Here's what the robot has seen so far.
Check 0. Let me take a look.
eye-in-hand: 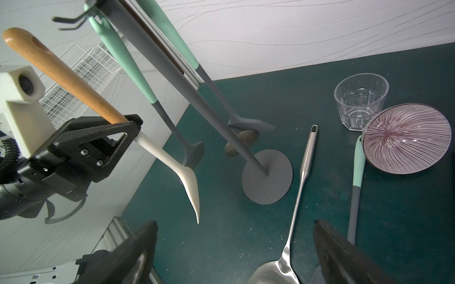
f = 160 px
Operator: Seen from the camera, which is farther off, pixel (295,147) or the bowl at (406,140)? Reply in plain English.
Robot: Pixel (295,147) is further.
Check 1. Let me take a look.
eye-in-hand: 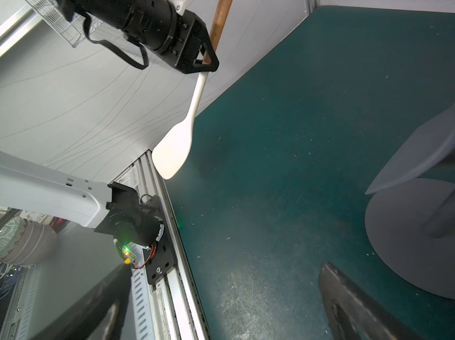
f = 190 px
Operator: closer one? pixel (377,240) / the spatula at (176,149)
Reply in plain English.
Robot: The nearer one is pixel (377,240).
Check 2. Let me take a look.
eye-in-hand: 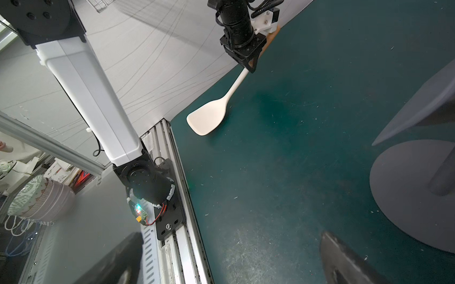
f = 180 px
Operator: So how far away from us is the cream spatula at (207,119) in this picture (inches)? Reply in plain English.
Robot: Looks like 20.5 inches.
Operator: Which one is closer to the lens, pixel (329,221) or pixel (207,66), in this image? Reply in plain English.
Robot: Should be pixel (329,221).
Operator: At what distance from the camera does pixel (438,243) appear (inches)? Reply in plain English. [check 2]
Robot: 8.2 inches from the camera.
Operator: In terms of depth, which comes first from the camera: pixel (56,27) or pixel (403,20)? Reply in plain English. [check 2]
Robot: Pixel (56,27) is the nearer one.
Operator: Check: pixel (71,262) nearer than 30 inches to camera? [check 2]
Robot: Yes
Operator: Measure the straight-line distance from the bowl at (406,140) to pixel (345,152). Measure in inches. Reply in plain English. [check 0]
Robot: Best guess: 3.9 inches.
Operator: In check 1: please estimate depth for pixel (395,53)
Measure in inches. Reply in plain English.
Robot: That's 16.5 inches.
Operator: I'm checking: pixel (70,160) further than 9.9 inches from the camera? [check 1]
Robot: Yes
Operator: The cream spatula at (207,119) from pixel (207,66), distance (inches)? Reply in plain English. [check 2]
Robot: approx 8.4 inches
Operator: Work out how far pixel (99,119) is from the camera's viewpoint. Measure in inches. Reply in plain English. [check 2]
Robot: Depth: 11.1 inches.
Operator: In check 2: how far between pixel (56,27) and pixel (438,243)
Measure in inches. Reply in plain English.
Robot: It comes to 19.9 inches.
